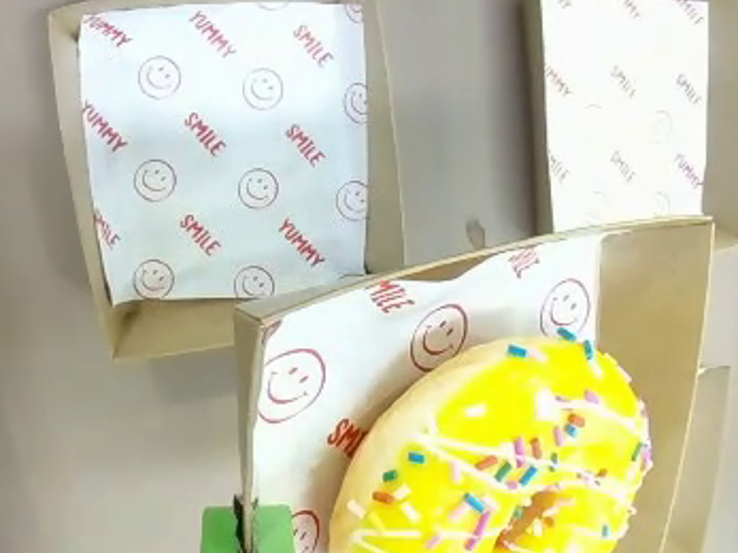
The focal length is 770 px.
Between the spot at pixel column 390, row 192 and the spot at pixel column 79, row 54, how far is it (inches)? Just the number.
5.7
Which object has the greater depth, the spot at pixel column 64, row 479 or the spot at pixel column 675, row 188?
spot at pixel column 675, row 188
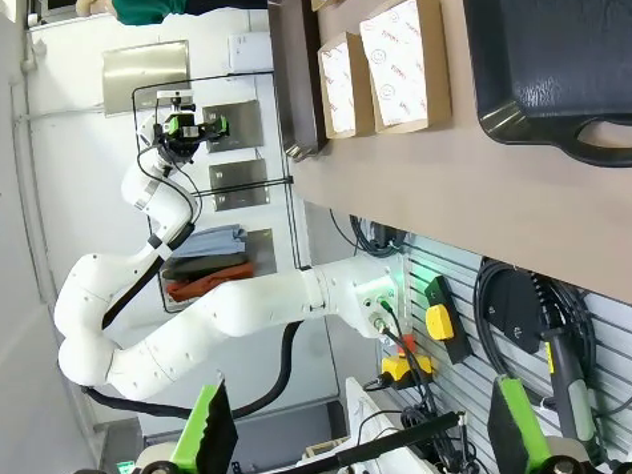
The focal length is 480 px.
Between the spot at pixel column 479, row 31 and the spot at pixel column 177, row 49, how far is it (inches)? Just the number.
171.6
Which object has the greater depth, the spot at pixel column 461, row 145 or the spot at pixel column 177, row 49?
spot at pixel column 177, row 49
